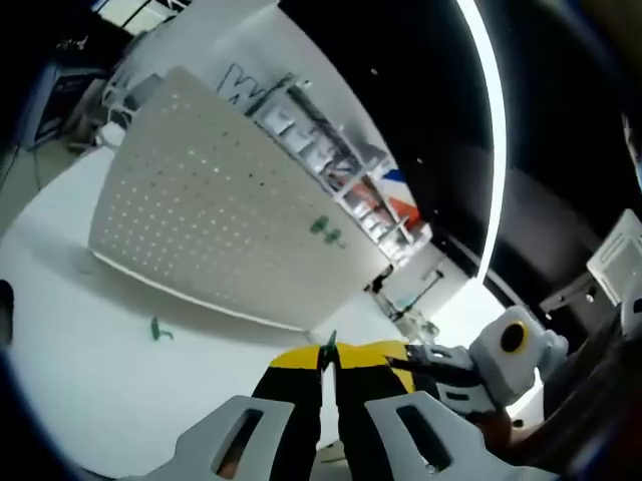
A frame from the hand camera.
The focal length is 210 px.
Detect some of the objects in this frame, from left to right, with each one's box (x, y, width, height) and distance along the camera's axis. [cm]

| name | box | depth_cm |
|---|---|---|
| white pegboard | [89, 68, 299, 261] | 29.8 |
| metal storage rack | [248, 75, 172, 189] | 208.6 |

